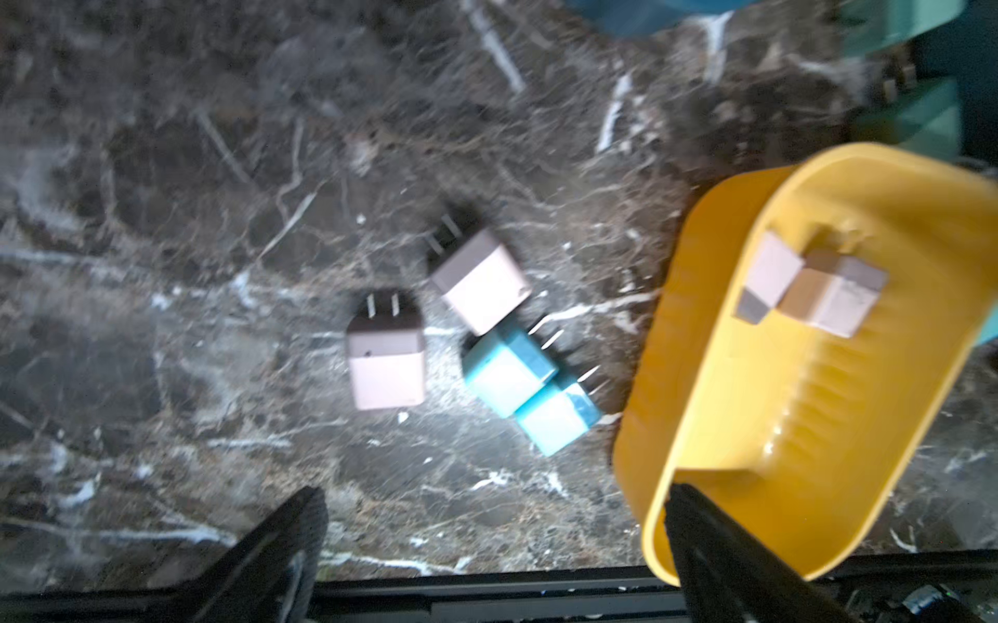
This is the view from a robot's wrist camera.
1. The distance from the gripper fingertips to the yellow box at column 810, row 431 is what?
~28.7 centimeters.
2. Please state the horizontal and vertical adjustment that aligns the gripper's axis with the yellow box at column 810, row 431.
Right by 23.4 centimeters and down by 10.6 centimeters.
